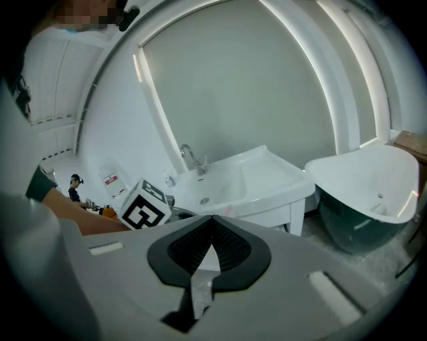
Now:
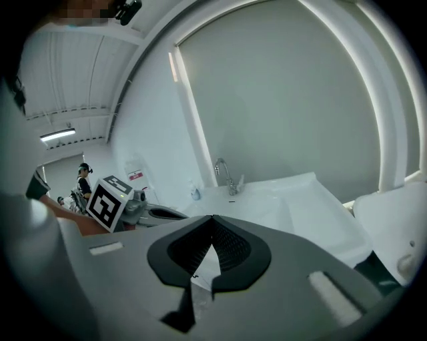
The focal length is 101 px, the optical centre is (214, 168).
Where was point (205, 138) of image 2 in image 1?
[172, 131]
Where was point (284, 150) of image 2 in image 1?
[240, 132]
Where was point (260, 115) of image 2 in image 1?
[216, 105]
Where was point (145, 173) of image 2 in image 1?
[120, 175]
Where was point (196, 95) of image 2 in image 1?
[160, 93]
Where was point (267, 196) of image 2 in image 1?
[228, 169]
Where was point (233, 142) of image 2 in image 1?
[196, 131]
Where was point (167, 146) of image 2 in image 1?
[138, 143]
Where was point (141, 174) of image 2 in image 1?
[116, 177]
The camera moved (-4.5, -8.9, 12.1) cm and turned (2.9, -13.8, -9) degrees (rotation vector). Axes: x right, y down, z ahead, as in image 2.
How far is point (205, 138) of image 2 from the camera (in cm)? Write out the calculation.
Same point in image 1: (172, 131)
Lens distortion: small
With the camera's turn undone = (172, 131) rotated by (-2.9, 13.8, 9) degrees = (204, 135)
Shift in y = 135 - 138 = -3 px, too small to triangulate
Depth by eye ≈ 89.6 cm
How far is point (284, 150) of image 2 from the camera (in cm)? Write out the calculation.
Same point in image 1: (240, 132)
Lens distortion: too large to triangulate
Depth by eye ≈ 61.7 cm
